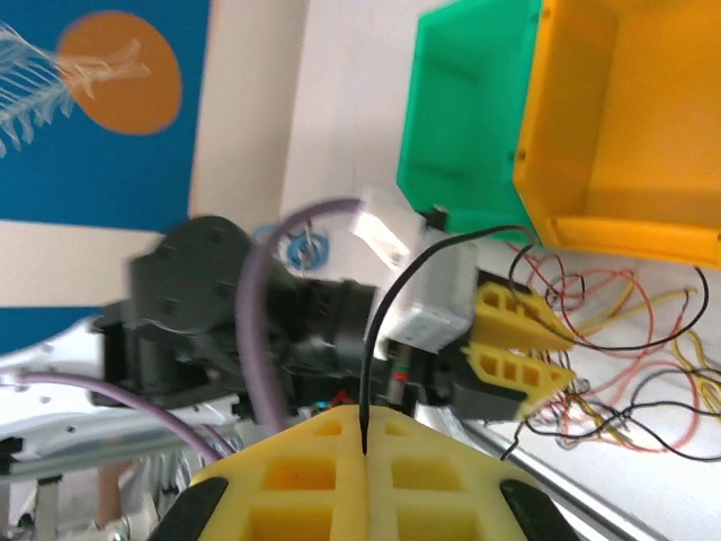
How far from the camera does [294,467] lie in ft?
0.236

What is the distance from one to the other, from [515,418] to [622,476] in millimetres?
135

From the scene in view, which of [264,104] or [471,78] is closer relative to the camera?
[471,78]

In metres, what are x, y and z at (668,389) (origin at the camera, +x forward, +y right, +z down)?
(0.281, 0.199, 0.076)

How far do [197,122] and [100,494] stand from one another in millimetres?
1159

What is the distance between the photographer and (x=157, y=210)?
2.281 feet

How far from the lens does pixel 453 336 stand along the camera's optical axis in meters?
0.184

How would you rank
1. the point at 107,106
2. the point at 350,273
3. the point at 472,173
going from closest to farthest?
the point at 472,173
the point at 350,273
the point at 107,106

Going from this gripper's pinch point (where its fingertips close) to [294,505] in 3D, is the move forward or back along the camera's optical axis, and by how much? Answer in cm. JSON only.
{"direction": "back", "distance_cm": 3.5}

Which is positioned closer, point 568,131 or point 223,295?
point 223,295

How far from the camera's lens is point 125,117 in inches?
25.20

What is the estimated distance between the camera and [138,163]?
66.4cm

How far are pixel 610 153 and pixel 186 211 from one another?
617 millimetres

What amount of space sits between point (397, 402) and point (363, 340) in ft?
0.126

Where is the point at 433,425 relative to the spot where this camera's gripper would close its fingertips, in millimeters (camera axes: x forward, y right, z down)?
(329, 70, 115)

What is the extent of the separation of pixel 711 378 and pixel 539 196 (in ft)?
0.488

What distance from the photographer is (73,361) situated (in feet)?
0.915

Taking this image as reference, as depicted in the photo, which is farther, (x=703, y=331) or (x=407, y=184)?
(x=407, y=184)

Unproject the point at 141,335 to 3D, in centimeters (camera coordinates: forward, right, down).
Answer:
(20.9, -10.3, 3.1)

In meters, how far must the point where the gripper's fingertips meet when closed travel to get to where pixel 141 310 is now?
0.143

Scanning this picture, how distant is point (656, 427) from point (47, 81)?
0.760 metres

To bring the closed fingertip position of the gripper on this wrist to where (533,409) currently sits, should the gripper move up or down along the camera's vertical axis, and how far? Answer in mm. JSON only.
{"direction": "down", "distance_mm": 38}

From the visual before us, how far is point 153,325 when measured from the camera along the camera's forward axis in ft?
0.647

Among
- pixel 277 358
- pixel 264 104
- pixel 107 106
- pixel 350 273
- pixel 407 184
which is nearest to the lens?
pixel 277 358

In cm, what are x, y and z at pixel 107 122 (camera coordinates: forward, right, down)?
(62.9, -35.9, -21.2)

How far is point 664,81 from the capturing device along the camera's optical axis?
0.286 m

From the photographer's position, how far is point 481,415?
0.237 m
